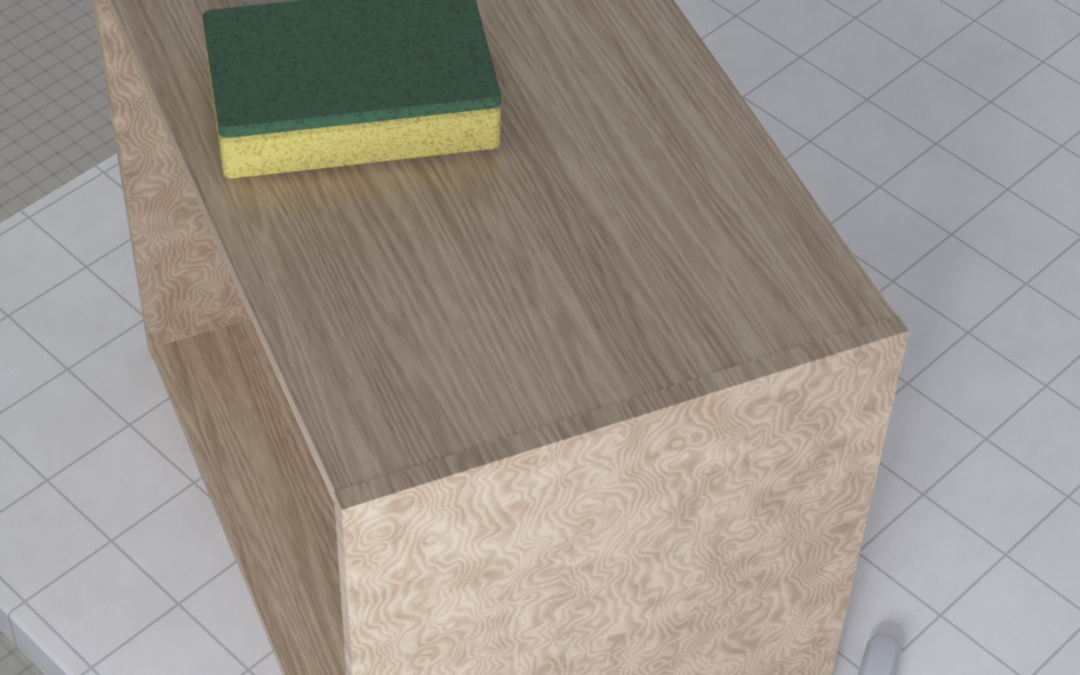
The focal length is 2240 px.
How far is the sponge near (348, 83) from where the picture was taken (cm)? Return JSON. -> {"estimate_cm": 89.7}
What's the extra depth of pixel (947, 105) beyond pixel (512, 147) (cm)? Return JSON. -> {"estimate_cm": 42.9}
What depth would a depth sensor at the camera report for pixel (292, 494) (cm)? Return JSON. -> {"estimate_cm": 112.9}
